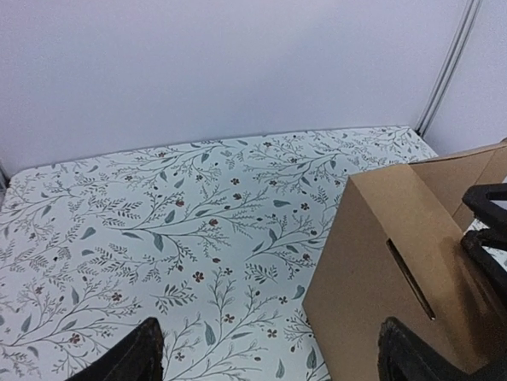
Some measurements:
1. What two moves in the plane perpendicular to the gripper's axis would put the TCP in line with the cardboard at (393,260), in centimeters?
8.1 cm right; 3.1 cm down.
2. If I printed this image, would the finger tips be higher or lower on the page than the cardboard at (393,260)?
Lower.
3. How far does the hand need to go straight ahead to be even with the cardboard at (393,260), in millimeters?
Approx. 79 mm.
